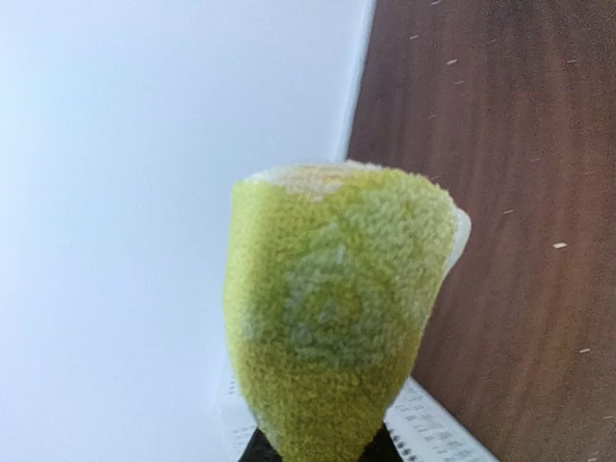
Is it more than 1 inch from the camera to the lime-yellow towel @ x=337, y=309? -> yep
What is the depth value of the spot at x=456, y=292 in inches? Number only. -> 10.3
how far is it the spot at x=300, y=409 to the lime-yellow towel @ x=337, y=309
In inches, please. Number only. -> 0.9
